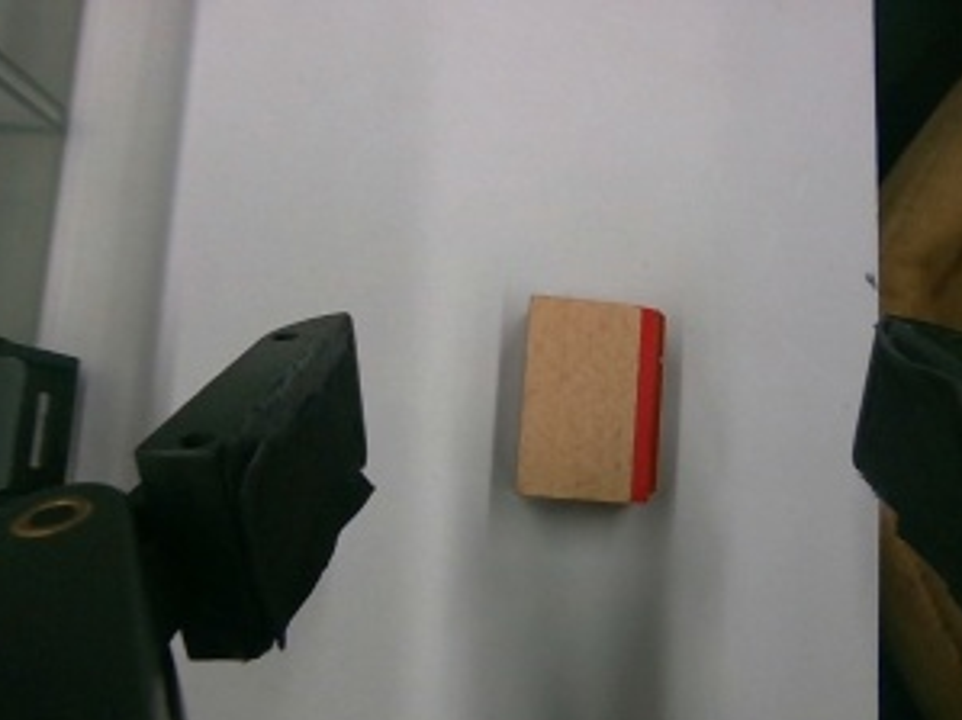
The block at (593, 342) is roughly 2.3 centimetres across.
The actual length of the block at (593, 342) is close to 3.5 centimetres.
From the viewpoint of this photo, the block at (593, 342) is 12.3 centimetres away.
